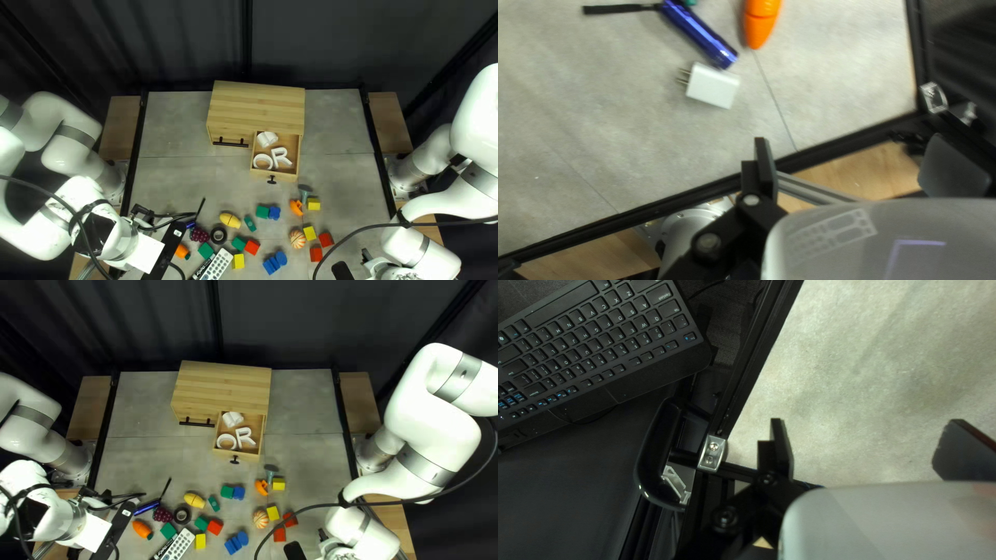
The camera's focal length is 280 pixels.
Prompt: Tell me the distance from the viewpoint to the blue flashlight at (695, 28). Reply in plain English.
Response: Depth: 11.1 inches.

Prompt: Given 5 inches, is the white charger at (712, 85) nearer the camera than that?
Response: no

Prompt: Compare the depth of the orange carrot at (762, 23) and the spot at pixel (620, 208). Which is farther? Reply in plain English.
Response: The farther one is the spot at pixel (620, 208).

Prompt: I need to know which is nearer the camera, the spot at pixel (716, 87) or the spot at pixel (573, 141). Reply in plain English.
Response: Going with the spot at pixel (716, 87).

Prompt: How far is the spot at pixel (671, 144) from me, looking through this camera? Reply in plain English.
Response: It's 15.0 inches away.

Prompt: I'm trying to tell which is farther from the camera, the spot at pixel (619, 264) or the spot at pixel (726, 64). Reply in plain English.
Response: Probably the spot at pixel (619, 264).

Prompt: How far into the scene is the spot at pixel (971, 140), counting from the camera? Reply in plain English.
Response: The camera is 11.6 inches from the spot at pixel (971, 140).

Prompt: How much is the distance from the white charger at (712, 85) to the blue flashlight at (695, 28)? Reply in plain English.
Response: Looks like 2.4 inches.

